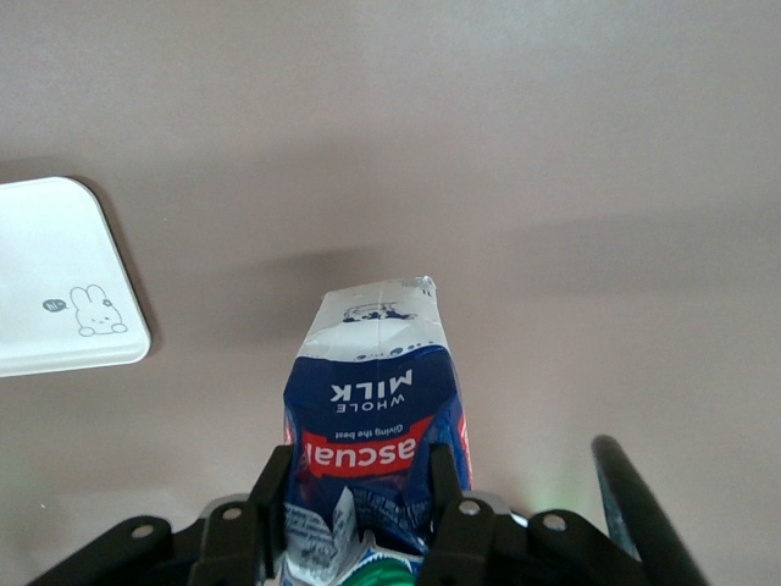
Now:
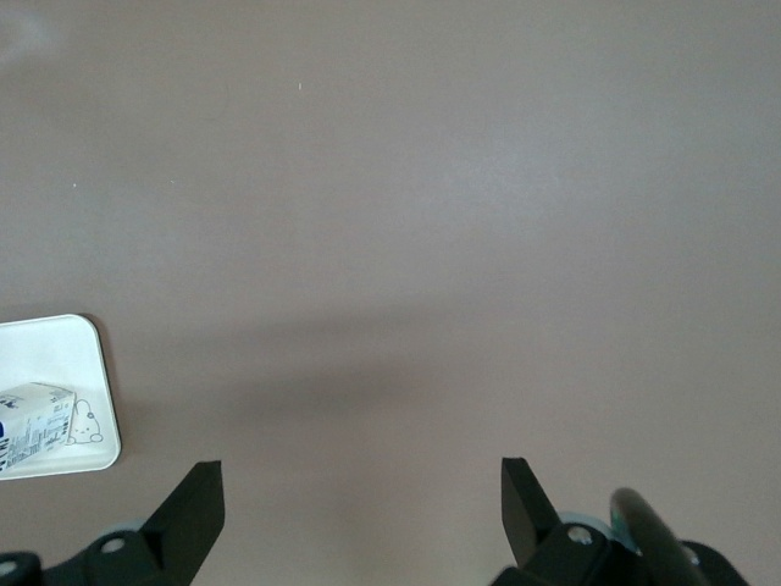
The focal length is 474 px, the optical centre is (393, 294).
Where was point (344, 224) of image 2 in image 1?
[432, 43]
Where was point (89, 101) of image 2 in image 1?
out of view
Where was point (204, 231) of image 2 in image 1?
[229, 54]
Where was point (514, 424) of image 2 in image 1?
[622, 305]
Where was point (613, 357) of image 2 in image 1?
[758, 227]
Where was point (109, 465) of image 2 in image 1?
[141, 358]
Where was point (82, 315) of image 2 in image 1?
[72, 178]
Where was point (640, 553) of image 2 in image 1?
on the gripper
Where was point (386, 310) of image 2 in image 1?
[482, 168]
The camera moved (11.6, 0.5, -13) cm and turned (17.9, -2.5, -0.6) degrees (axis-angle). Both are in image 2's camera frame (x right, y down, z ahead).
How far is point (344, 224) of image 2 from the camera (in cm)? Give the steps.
In image 1: (432, 43)
Lens distortion: small
With the camera's turn undone = (432, 43) rotated by (-17.9, 2.5, 0.6) degrees = (450, 210)
Shift in x = 450 − 344 = 106 px
Pixels from centre = 450 − 393 = 57 px
Depth = (focal length × move right − pixels from centre × move ahead) / shift = (474 × 11.6 − 57 × (-13)) / 106 = (5498.4 − (-741)) / 106 = 6239.4 / 106 = 58.9 cm
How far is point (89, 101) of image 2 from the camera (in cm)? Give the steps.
In image 1: out of view, so can't triangulate
Estimated depth ≈ 59.9 cm
